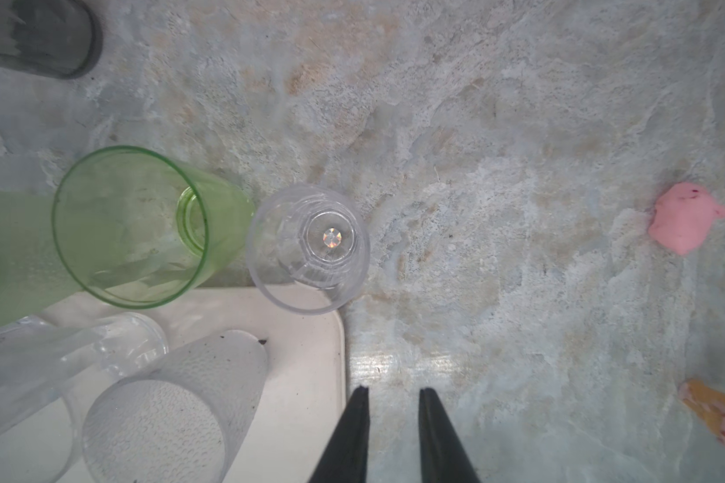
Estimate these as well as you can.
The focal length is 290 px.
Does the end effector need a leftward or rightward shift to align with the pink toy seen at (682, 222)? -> right
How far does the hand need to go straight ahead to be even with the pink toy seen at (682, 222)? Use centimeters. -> 12.5 centimeters
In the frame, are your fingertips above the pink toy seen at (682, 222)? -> no
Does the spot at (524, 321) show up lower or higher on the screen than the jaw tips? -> higher
